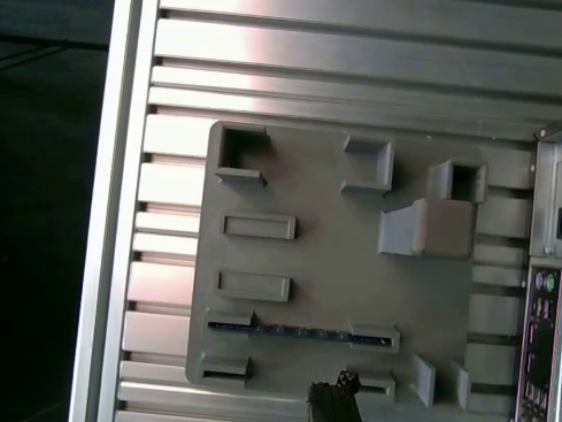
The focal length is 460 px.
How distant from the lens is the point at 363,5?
37.4cm

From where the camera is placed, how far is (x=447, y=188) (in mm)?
317

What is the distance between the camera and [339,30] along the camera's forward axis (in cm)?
37.4

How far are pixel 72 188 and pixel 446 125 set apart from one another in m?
1.09

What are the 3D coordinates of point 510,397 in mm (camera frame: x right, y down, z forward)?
(183, 149, 349)

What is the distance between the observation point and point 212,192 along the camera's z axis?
0.36 meters

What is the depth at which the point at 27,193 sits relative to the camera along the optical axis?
122.1 cm

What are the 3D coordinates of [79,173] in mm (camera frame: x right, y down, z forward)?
(-527, -99, 1219)

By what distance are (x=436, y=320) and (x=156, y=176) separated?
25.0 cm

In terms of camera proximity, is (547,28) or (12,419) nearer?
(547,28)

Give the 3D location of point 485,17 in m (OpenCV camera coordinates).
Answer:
(0.168, -0.159, 0.369)

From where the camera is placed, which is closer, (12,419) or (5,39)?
(5,39)

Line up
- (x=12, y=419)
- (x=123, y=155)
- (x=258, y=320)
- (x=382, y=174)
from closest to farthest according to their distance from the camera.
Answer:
(x=382, y=174) → (x=258, y=320) → (x=123, y=155) → (x=12, y=419)

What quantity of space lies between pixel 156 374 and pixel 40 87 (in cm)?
112.8

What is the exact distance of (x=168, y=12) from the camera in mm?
384

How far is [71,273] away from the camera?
1201mm

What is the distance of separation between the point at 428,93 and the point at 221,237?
20.3 centimetres

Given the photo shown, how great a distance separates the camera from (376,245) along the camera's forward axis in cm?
35.4

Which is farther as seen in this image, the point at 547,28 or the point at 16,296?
the point at 16,296

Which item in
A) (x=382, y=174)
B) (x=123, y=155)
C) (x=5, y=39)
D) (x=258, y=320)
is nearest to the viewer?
(x=382, y=174)

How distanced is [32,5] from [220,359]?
1.30m

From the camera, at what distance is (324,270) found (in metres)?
0.35

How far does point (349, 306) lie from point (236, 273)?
0.302ft
